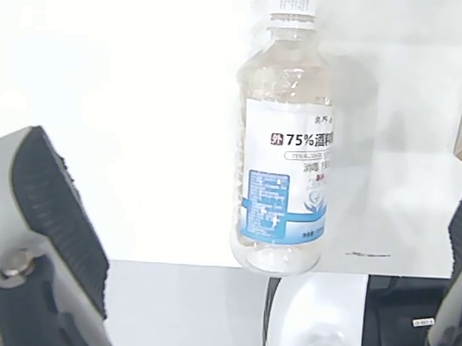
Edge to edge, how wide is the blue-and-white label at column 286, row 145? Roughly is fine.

2 in.

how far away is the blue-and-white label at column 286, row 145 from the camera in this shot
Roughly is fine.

10 in.

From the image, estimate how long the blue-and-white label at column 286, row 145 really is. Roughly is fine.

3 in.

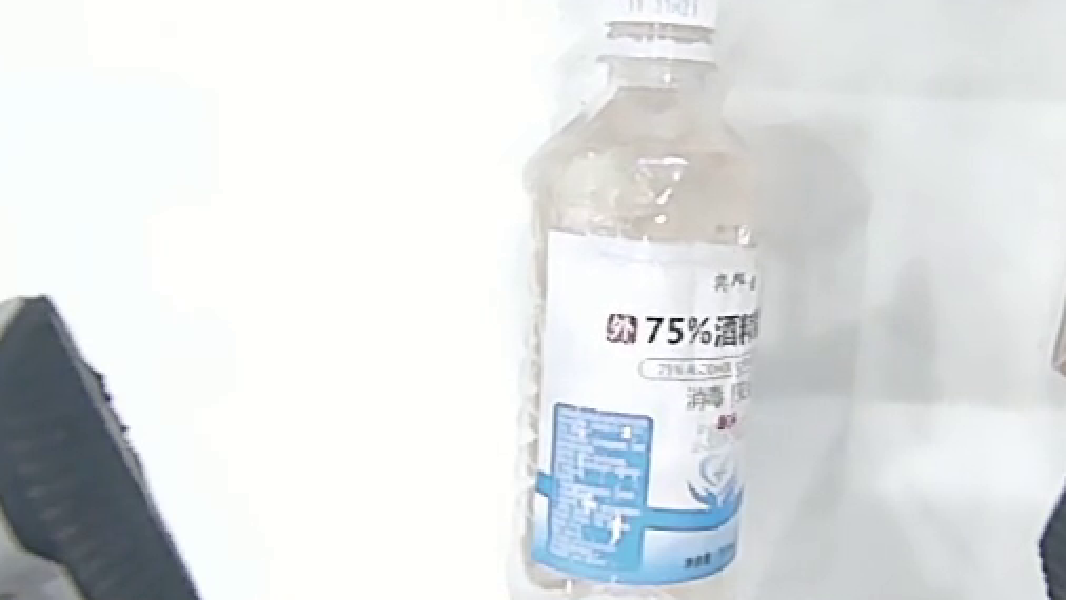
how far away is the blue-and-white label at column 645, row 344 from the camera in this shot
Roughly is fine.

10 in.

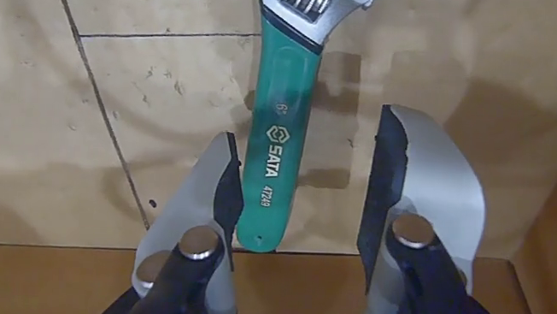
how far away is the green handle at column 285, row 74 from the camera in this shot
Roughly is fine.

5 in.

